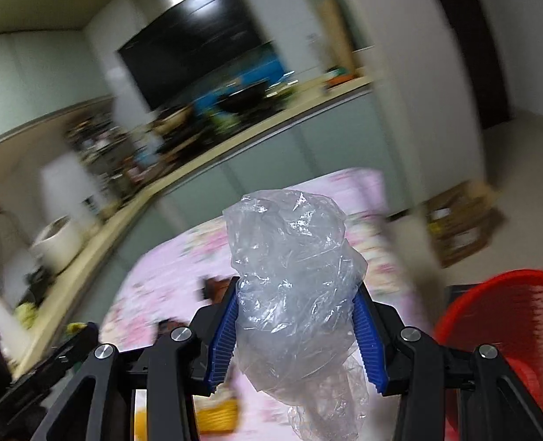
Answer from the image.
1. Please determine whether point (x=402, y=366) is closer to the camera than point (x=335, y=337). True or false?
True
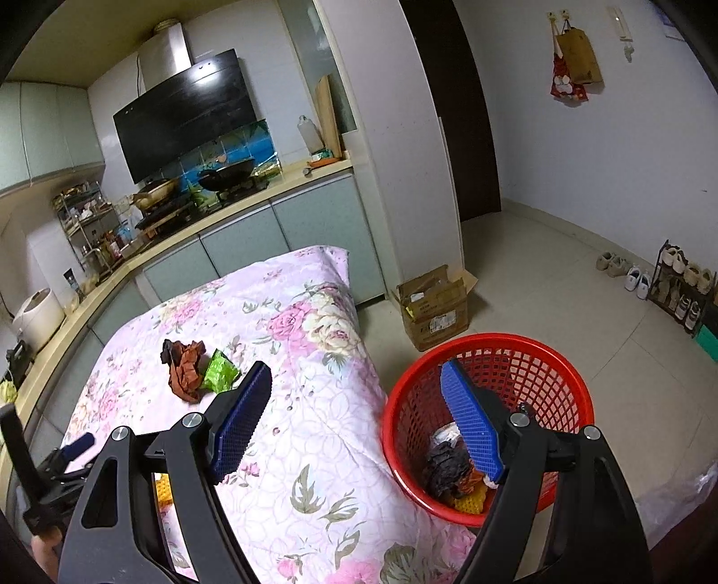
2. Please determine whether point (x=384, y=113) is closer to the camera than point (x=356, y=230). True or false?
True
